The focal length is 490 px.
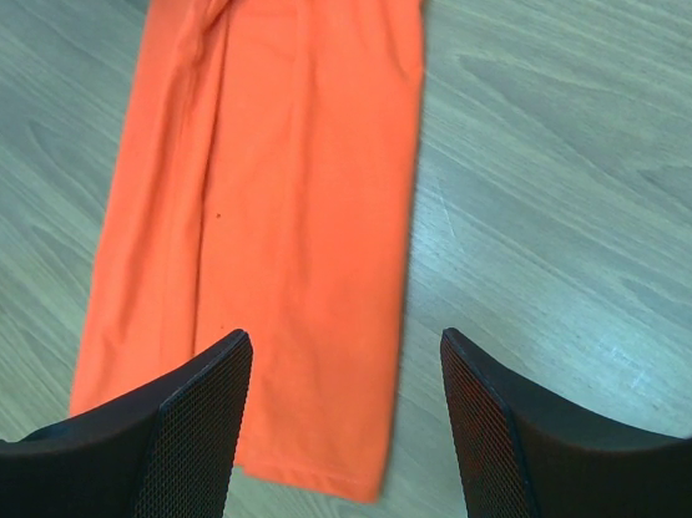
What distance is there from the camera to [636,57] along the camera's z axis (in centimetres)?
28.9

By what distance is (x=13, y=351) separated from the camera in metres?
0.406

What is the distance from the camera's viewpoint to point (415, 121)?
323mm

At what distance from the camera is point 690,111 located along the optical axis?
0.903 ft

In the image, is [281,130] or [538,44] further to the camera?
[281,130]

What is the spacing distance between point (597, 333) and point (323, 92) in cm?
23.7

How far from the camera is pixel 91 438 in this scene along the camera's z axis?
0.072 meters

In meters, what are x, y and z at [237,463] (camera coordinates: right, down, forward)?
(-0.073, 0.137, 0.326)

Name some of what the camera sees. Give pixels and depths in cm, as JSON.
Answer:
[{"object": "t-shirt", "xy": [273, 224], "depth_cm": 34.8}]

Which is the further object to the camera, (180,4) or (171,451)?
(180,4)

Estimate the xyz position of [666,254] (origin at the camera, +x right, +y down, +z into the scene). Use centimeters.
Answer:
(17.9, -0.3, 26.7)

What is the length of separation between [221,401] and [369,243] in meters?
0.212

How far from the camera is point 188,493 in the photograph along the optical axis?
98 mm

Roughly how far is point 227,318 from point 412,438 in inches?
5.92

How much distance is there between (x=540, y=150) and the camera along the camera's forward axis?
0.298 m

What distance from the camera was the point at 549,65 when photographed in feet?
0.999

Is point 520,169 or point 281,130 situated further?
point 281,130

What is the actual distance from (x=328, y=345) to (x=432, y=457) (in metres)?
0.094
